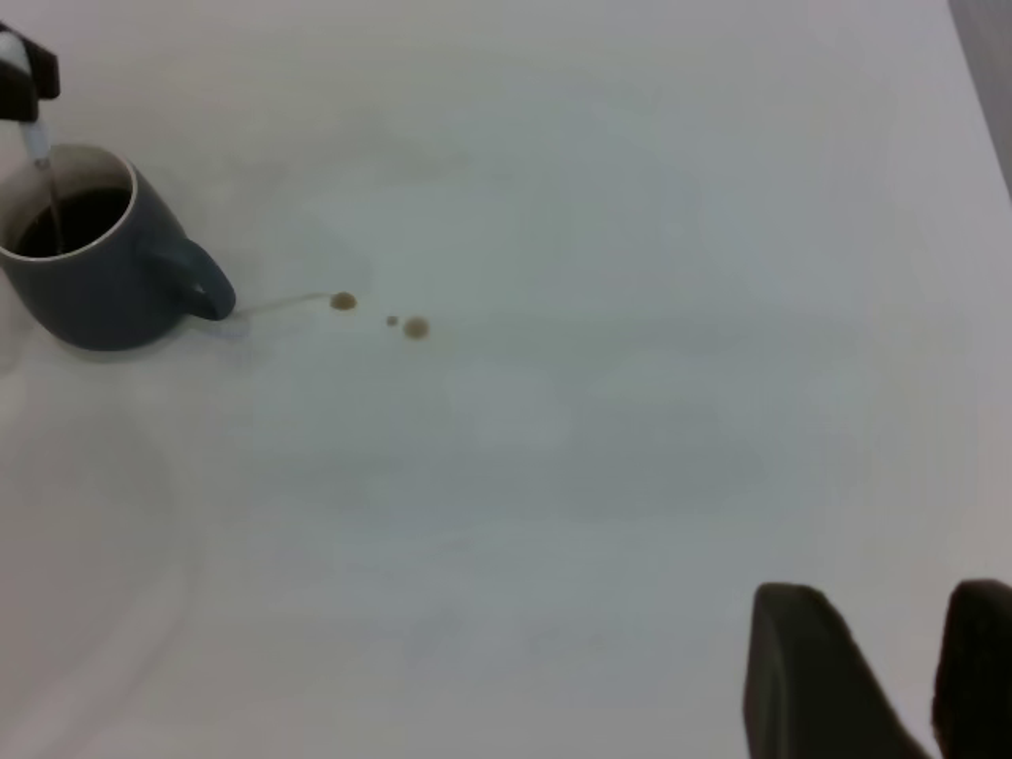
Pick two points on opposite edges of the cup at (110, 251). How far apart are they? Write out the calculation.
Actual size ≈ 9.4 cm
Endpoints: (33, 316), (166, 205)
Size in the image = √((166 − 33)² + (316 − 205)²) = 173 px
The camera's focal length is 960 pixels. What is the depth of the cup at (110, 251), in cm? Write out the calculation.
Depth = focal length × actual size / size in the image = 960 × 9.4 / 173 = 52.2 cm
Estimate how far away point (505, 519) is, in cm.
50.6
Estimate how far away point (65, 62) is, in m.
0.684
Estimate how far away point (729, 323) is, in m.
0.565
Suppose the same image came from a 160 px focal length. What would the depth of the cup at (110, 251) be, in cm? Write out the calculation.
Depth = focal length × actual size / size in the image = 160 × 9.4 / 173 = 8.7 cm
